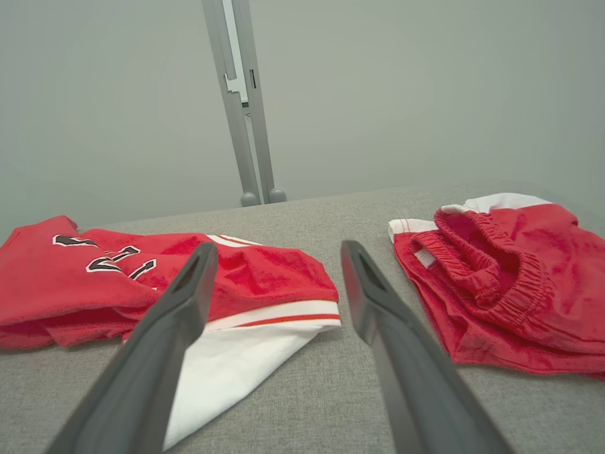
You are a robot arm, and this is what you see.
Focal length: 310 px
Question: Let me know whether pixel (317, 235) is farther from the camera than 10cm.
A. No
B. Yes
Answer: B

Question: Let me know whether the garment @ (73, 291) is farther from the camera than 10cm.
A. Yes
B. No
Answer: A

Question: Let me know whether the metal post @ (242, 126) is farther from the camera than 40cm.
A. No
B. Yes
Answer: B

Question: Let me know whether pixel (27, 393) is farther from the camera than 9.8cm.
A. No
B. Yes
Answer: B

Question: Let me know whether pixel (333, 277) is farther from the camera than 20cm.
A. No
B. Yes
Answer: B

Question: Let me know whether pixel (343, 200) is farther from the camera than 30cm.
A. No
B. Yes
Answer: B

